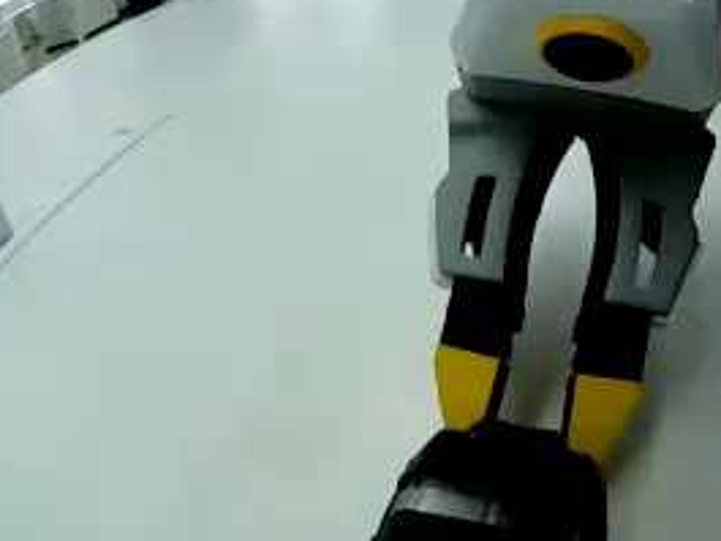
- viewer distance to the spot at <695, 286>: 10.1 in
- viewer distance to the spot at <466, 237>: 7.3 in
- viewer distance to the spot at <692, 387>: 8.2 in
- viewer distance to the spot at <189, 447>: 8.8 in
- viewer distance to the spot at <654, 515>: 6.7 in
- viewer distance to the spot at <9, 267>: 14.8 in
